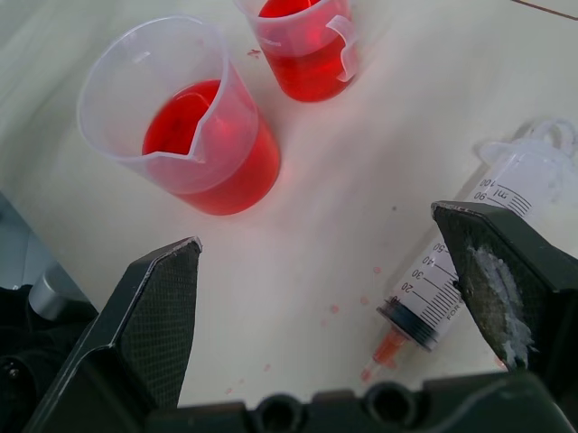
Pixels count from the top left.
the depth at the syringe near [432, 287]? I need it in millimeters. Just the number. 196
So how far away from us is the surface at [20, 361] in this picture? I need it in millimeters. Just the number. 289
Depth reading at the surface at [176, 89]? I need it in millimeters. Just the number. 240
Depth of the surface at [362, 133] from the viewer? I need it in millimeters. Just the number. 252
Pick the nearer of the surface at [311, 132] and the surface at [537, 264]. surface at [537, 264]
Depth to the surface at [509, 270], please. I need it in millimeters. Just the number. 68
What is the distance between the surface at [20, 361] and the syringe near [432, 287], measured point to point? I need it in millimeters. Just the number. 319
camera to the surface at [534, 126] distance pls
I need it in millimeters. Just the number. 220
